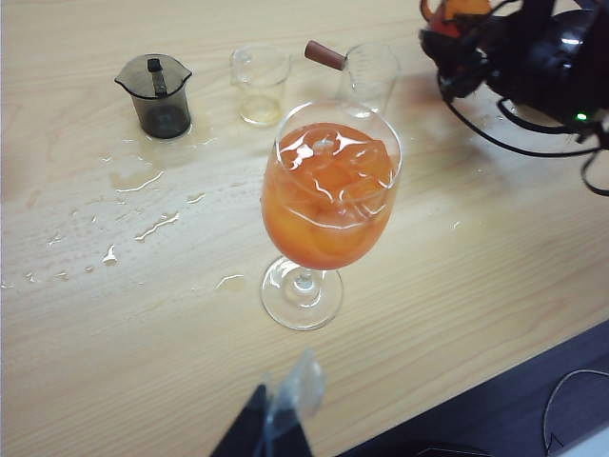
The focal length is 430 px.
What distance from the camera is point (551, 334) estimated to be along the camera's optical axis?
1.285ft

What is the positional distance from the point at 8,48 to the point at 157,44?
0.163 metres

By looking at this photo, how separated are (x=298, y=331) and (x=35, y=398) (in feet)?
0.670

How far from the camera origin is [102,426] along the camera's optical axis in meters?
0.321

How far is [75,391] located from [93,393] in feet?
0.044

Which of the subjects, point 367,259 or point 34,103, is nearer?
point 367,259

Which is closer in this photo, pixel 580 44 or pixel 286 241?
pixel 286 241

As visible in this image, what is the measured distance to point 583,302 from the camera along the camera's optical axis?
16.14 inches

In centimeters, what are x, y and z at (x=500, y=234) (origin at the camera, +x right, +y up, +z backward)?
(19.0, -0.5, -43.7)

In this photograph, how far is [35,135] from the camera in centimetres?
43.4

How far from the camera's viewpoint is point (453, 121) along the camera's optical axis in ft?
1.655

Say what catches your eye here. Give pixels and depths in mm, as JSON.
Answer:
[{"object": "goblet", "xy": [328, 190], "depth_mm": 222}]

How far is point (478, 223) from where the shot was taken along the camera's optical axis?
44.0 centimetres

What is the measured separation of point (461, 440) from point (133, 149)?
1.022 meters

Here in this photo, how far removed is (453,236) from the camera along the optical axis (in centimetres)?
43.0

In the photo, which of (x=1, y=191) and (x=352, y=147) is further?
(x=1, y=191)

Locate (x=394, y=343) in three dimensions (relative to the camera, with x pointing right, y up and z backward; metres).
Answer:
(0.070, -0.098, -0.373)

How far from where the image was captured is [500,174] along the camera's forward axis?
1.555ft
